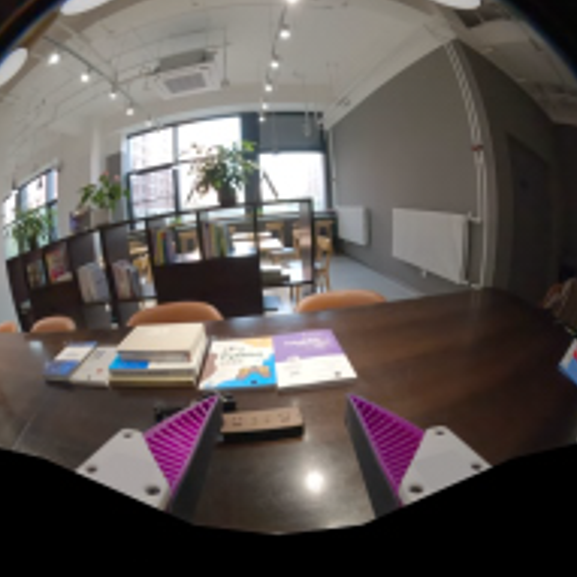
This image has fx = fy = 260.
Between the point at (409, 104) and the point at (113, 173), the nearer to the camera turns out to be the point at (409, 104).
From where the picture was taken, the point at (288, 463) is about 0.4 m away.
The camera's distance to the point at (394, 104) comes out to 2.9 m.
